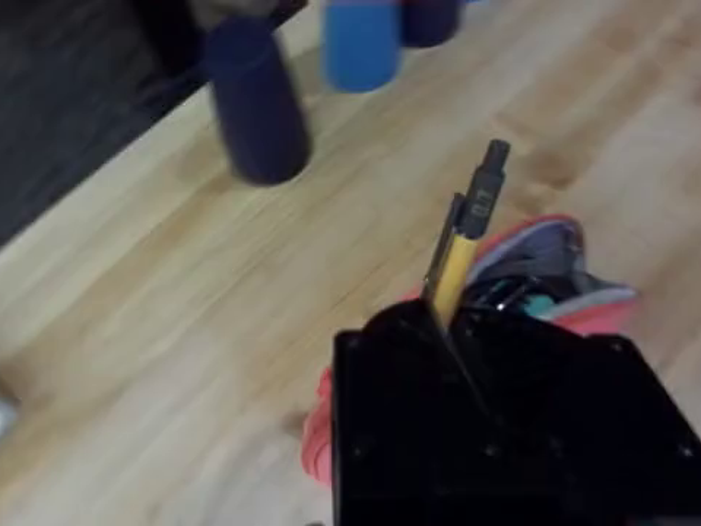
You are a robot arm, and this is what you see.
1. Estimate the camera's range to pixel (x=265, y=333).
Around 406 mm.
2. Measure pixel (x=130, y=490) to pixel (x=241, y=69), straight line.
Around 303 mm.
3. Tell me the distance from the camera to pixel (x=558, y=260).
Around 368 mm.
4. depth of pixel (x=241, y=69)
Around 355 mm.
5. What's the camera's distance to pixel (x=149, y=339)?
Around 410 mm.
6. Let me know the depth of pixel (x=695, y=398).
Around 369 mm.
7. From where this photo was taken, how far away is pixel (x=130, y=490)?
Around 368 mm.
